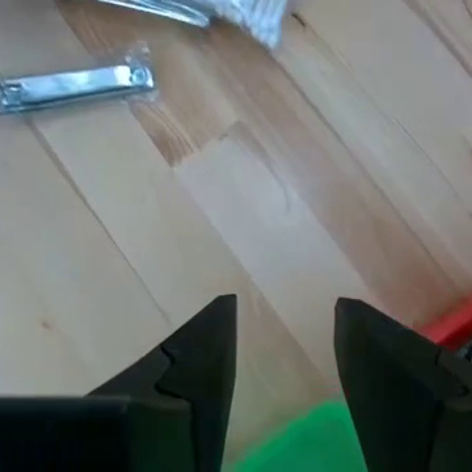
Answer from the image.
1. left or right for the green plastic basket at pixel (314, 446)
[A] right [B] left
A
